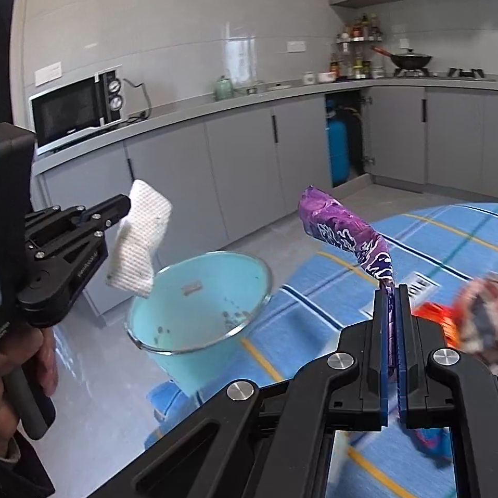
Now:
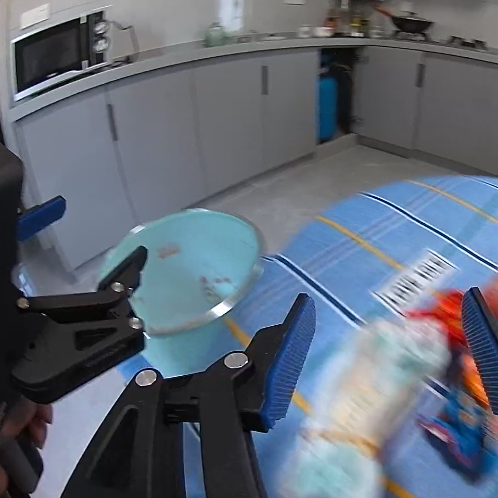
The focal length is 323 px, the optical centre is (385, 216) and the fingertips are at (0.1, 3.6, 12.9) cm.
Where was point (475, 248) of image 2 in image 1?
[457, 267]
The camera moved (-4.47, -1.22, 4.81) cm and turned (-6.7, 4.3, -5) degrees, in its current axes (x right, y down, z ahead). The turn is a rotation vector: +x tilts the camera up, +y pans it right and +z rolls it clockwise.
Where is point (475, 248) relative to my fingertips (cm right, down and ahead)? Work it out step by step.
Match in image 1: (457, 267)
Lens distortion: small
Corrected for the turn = (457, 267) rotated by (6.7, -4.3, 5) degrees = (428, 233)
Parallax in x = 428 - 475 = -47 px
Pixels from centre = 428 - 385 = 43 px
Depth = (focal length * move right - pixels from centre * move ahead) / parallax = (323 * (-4.47) - 43 * 4.81) / (-47) = (-1443.81 - 206.83) / (-47) = -1650.64 / (-47) = 35.1 cm
Right of the camera ~ 10.1 cm
Down from the camera ~ 3.6 cm
Offset = (right, down, depth) - fingertips = (10.1, 3.6, 35.1) - (0.1, 3.6, 12.9) = (10.0, 0.0, 22.2) cm
Between the fingers? no
